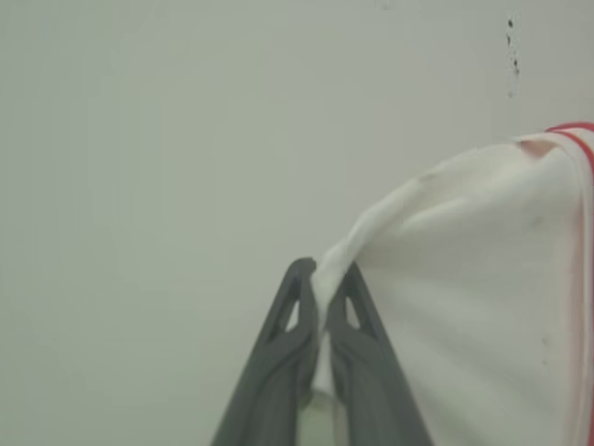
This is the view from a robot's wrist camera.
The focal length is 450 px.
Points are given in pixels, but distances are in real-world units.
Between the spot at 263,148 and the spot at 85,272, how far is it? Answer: 5.5 inches
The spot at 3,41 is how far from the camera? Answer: 11.6 inches
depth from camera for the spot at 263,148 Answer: 11.1 inches
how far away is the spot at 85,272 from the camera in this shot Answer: 11.8 inches
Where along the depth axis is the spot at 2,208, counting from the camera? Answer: 11.2 inches
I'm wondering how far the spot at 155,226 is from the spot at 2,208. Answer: 3.4 inches
